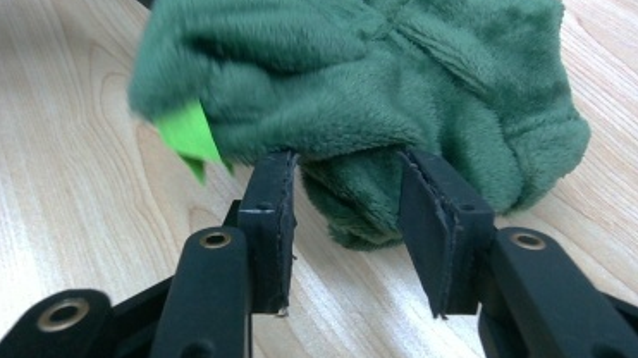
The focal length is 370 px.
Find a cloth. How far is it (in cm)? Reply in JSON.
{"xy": [349, 55], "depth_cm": 12.4}
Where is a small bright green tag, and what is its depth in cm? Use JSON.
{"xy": [183, 126], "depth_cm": 12.0}
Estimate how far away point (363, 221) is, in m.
0.122
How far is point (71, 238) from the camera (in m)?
0.158
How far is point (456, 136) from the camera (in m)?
0.129
